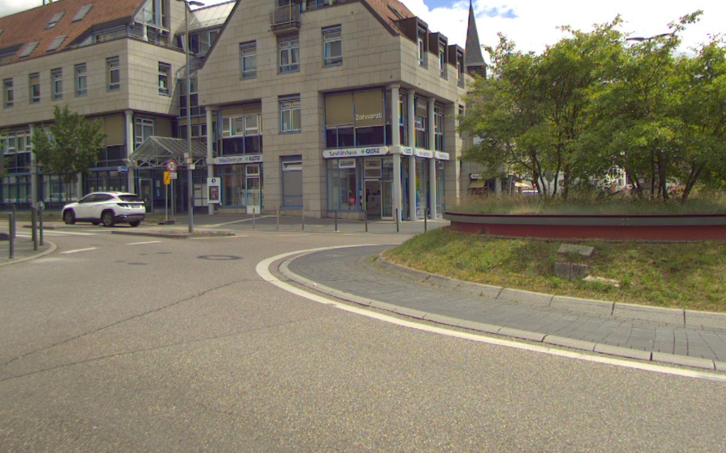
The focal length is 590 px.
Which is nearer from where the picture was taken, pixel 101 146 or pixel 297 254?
pixel 297 254

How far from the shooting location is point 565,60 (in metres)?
12.0

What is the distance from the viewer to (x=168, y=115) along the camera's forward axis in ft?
130

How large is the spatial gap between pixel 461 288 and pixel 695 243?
141 inches

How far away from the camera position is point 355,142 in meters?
32.6

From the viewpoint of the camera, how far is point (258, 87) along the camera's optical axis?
33.7 m

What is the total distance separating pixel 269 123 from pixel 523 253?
25.5m

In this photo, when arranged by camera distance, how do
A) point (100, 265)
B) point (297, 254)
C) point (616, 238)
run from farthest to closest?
point (297, 254), point (100, 265), point (616, 238)

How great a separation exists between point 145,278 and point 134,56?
31.0m

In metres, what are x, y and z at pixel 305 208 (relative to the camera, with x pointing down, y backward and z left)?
(-0.98, -32.84, 3.24)

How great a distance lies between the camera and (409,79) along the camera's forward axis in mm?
31794

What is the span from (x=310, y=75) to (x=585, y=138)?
23240mm

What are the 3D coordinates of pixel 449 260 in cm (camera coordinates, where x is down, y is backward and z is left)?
(56, -1068, -150)

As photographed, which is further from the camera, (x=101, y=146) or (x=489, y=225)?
(x=101, y=146)

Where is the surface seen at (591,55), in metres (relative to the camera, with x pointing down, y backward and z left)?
(-3.33, -12.27, -4.56)

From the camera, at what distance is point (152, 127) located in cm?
3832

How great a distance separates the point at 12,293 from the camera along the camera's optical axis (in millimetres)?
7491

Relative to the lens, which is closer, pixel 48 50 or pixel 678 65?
pixel 678 65

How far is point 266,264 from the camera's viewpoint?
38.4 feet

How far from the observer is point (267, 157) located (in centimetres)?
3367

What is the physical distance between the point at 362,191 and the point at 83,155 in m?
17.1

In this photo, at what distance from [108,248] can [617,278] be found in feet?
35.5

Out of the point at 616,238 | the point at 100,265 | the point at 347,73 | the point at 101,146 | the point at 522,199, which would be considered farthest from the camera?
the point at 101,146
